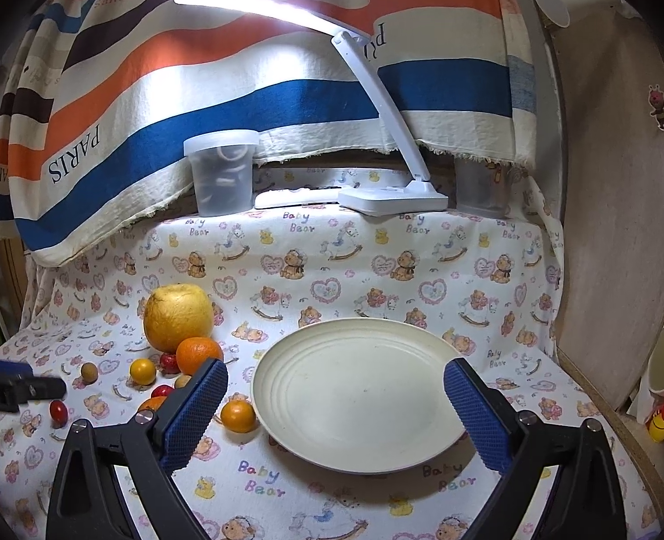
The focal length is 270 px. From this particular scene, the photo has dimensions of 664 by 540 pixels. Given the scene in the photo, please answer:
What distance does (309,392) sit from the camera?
0.225m

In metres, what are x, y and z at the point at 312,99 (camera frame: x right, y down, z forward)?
(-0.027, -0.228, 0.308)

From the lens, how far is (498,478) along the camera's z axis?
12.1 centimetres

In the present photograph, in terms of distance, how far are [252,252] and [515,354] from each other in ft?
1.224

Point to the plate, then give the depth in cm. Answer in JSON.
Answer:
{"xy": [363, 395], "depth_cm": 22.0}

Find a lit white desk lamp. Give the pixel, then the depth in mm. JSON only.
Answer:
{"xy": [392, 119], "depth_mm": 282}

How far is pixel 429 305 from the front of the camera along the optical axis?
31.9 cm

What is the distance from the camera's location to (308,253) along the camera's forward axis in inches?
12.26

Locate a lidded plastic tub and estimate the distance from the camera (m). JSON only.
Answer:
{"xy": [222, 173], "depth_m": 0.301}

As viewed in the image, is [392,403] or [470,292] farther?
[470,292]

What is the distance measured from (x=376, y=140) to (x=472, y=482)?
0.419 m

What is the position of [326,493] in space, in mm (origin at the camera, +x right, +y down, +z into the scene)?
(-4, 147, 133)

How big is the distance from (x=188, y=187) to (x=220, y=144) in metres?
0.093

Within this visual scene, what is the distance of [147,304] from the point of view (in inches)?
9.84

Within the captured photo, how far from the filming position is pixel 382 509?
0.118 metres

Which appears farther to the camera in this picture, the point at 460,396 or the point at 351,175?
the point at 351,175

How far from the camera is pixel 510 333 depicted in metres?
0.295

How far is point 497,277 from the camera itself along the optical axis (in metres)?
0.295

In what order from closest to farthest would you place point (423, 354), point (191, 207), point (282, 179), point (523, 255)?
1. point (423, 354)
2. point (523, 255)
3. point (191, 207)
4. point (282, 179)

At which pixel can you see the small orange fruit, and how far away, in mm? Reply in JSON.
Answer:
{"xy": [238, 415], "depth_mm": 174}

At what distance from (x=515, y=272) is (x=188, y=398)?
1.183ft
